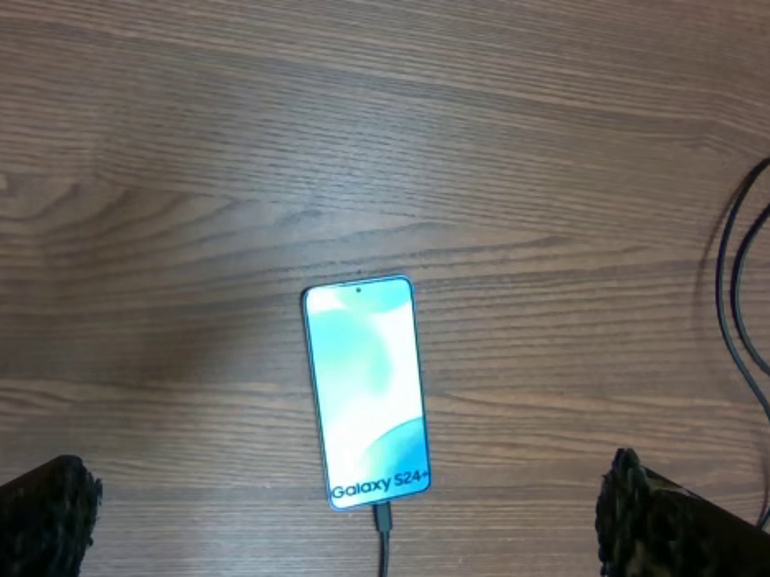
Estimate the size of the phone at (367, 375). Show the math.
Actual size ≈ 15.7 cm
Edges: (356, 282), (382, 500)
Apparent size = √((382 − 356)² + (500 − 282)²) = 220 px
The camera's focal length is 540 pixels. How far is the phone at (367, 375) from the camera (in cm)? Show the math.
Distance from the camera = focal length × actual size ÷ apparent size = 540 × 15.7 ÷ 220 = 38.5 cm
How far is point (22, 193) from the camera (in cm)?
31.7
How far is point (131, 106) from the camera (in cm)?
32.4
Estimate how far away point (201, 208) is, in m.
0.34
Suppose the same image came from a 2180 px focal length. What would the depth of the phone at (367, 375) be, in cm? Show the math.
Distance from the camera = focal length × actual size ÷ apparent size = 2180 × 15.7 ÷ 220 = 155.6 cm
